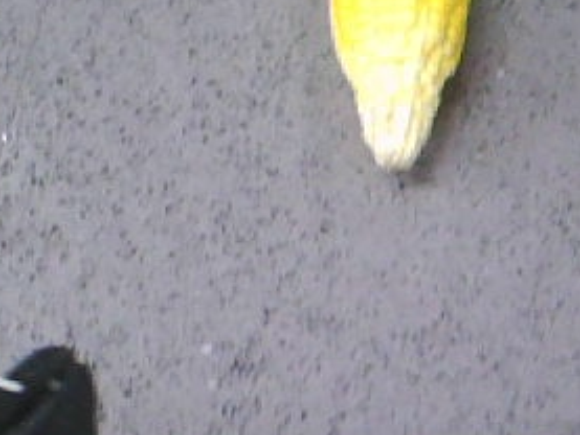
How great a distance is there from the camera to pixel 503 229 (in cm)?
30.1

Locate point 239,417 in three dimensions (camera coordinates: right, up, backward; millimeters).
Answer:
(-13, -53, -281)

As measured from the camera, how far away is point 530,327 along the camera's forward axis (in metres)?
0.286

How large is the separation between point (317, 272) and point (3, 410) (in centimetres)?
20.2

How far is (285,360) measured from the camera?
28.7cm

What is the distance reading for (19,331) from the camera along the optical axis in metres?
0.297

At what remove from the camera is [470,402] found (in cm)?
27.8

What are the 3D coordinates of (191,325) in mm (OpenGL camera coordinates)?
(-27, -30, -294)

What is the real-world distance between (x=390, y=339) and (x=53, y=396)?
0.191m

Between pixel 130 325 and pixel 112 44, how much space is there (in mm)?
100

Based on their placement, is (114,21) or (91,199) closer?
(91,199)

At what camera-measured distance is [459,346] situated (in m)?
0.286

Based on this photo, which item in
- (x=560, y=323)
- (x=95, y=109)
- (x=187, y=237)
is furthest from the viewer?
(x=95, y=109)

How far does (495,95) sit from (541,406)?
10.1cm

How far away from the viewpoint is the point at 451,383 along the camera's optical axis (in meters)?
0.281

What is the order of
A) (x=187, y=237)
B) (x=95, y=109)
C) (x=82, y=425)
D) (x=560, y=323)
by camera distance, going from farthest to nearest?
(x=95, y=109) → (x=187, y=237) → (x=560, y=323) → (x=82, y=425)

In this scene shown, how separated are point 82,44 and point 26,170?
49 millimetres

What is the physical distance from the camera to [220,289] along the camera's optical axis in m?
0.299

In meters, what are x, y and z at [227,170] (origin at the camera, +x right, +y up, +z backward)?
(-0.019, 0.014, -0.317)

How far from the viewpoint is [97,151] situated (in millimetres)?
324

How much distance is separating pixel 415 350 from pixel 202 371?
0.059 m

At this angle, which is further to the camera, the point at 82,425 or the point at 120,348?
the point at 120,348

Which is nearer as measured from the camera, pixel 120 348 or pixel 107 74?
pixel 120 348
